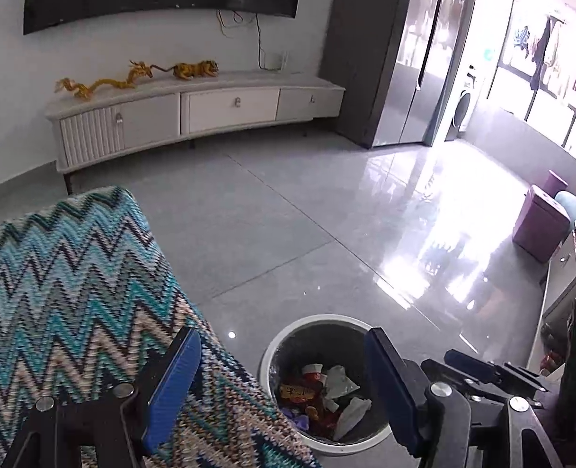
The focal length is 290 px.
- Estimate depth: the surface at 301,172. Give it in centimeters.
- Roughly 149.1 centimeters.
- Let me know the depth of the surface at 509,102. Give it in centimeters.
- It's about 260.1 centimeters away.
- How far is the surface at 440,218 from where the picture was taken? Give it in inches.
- 55.5 inches, roughly.
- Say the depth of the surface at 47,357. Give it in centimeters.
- The surface at 47,357 sits about 16.3 centimeters away.
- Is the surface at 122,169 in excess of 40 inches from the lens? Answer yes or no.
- yes
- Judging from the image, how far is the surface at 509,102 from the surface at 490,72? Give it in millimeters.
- About 445 millimeters apart.
